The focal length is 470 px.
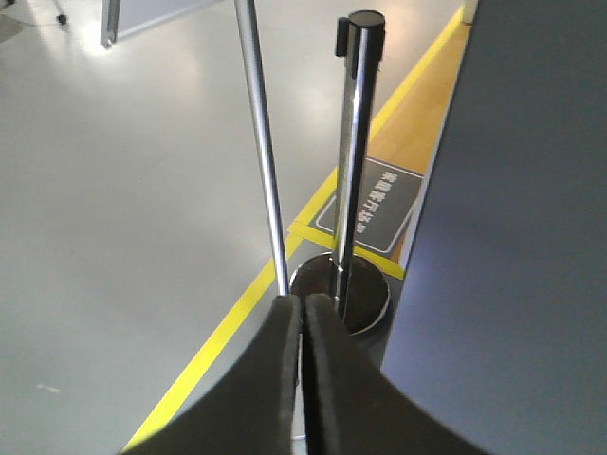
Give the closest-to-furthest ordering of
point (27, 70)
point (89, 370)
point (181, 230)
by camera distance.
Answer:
point (89, 370)
point (181, 230)
point (27, 70)

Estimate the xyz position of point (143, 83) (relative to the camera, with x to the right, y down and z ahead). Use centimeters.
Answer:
(-75.6, -61.0, 224.9)

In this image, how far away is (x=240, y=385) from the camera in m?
0.076

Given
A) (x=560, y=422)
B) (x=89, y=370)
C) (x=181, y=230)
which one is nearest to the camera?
(x=560, y=422)

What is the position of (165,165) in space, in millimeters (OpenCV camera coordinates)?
(-529, -178, 1818)

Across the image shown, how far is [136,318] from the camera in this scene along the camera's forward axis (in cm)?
136.1

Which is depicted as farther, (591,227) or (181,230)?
(181,230)

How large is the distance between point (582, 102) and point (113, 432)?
1212mm

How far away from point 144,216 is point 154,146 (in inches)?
15.61

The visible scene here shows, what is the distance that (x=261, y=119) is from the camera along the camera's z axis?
0.724 m

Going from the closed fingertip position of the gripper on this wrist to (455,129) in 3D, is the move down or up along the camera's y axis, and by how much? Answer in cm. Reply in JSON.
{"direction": "up", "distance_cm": 10.1}

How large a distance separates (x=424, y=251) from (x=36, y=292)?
4.500 feet

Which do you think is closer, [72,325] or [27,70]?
[72,325]

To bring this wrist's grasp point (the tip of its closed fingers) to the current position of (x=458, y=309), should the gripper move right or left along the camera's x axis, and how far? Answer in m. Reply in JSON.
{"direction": "right", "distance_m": 0.142}

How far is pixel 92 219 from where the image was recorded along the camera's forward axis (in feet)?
5.382

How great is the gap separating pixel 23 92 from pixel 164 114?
2.589 feet

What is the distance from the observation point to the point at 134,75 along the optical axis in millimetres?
2304

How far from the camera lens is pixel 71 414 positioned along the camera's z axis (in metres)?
1.191

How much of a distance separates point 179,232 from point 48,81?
1317 mm

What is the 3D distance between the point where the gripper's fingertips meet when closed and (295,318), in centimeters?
2.0

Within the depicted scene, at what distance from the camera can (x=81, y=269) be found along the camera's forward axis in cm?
148.5

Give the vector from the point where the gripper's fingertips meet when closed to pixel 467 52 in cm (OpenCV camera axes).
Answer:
(13.0, -15.5, 24.8)

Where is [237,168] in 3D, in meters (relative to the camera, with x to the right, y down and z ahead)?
(-0.248, -0.166, 1.801)

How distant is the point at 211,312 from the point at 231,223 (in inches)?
13.81

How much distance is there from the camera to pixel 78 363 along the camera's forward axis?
4.189ft

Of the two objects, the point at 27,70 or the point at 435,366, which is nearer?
the point at 435,366

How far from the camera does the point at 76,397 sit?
4.001 feet
